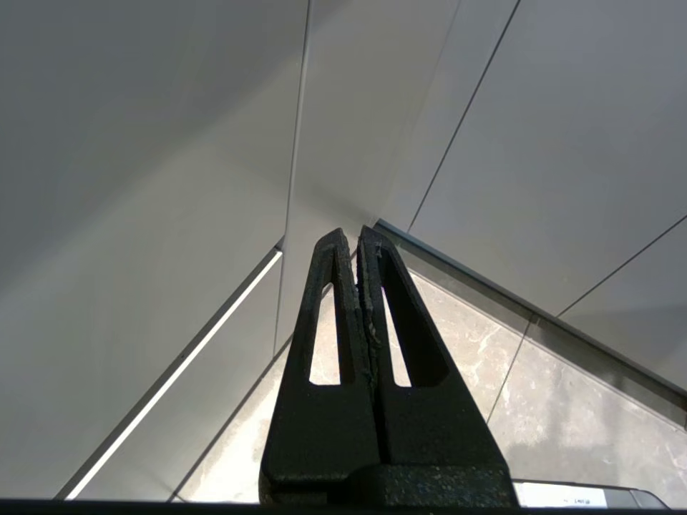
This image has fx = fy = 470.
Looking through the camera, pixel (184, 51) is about 0.185m away.
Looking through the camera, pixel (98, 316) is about 0.227m away.
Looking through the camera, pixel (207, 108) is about 0.220m away.
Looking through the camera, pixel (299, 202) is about 0.432m away.
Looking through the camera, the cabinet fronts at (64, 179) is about 0.160m away.
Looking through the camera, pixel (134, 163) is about 0.192m away.
